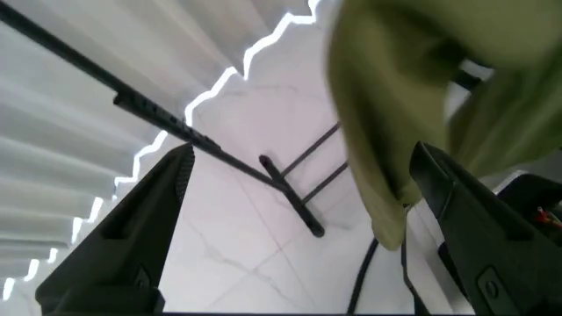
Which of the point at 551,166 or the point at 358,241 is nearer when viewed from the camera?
the point at 551,166

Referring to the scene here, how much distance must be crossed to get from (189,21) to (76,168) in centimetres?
84.0

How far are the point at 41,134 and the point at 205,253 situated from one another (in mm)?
805

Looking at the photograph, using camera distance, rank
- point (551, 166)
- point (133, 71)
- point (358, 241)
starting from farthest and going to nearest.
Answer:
point (133, 71)
point (358, 241)
point (551, 166)

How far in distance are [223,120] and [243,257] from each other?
25.11 inches

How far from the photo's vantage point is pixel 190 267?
1172 millimetres

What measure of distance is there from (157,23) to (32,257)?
4.470 feet

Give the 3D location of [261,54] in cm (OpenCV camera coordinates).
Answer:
(-8.9, -52.1, 140.8)

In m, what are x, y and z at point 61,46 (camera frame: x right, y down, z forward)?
(-0.307, -0.159, 0.395)

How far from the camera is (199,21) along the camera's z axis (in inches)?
46.03

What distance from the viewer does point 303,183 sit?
1.10 metres

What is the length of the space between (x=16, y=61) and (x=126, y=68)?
328mm

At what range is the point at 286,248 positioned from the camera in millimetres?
1037

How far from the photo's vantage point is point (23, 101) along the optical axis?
3.373 ft

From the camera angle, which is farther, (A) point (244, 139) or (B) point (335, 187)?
(A) point (244, 139)

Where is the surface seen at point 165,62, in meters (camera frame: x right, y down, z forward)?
(-0.490, -0.420, 1.222)

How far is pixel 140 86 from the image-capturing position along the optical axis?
1209mm

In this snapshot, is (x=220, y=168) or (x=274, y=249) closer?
(x=274, y=249)

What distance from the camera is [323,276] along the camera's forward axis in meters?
0.95

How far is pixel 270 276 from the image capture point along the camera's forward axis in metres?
1.03

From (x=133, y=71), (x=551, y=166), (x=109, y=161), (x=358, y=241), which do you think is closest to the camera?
(x=551, y=166)

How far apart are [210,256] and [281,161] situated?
0.48 metres

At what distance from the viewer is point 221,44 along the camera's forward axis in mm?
1289
